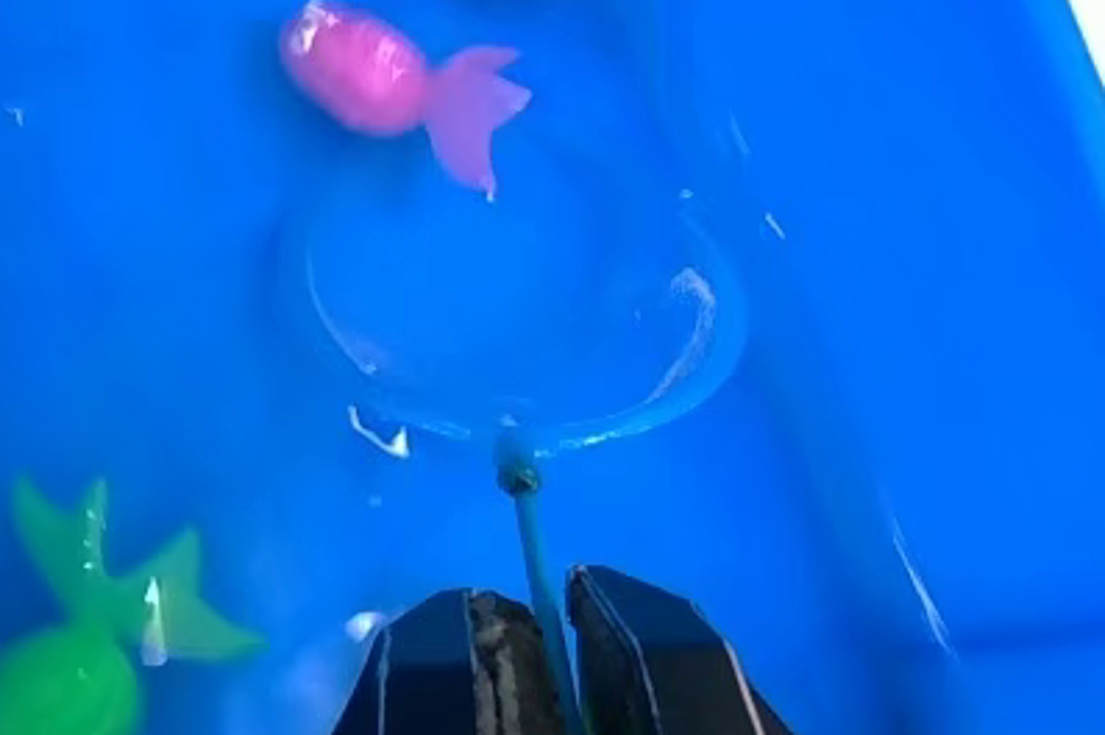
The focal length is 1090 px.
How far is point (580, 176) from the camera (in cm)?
17.7
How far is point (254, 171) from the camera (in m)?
0.158
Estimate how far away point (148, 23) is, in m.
0.155
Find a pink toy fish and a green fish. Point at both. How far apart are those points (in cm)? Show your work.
Pink toy fish: pixel (352, 62), depth ≈ 15.4 cm
Green fish: pixel (48, 719), depth ≈ 12.0 cm
Offset across the image ≈ 9.2 cm
Depth offset = 15.4 − 12.0 = 3.4 cm
Total distance = √(offset across the image² + depth offset²) = √(9.2² + 3.4²) = 9.8 cm
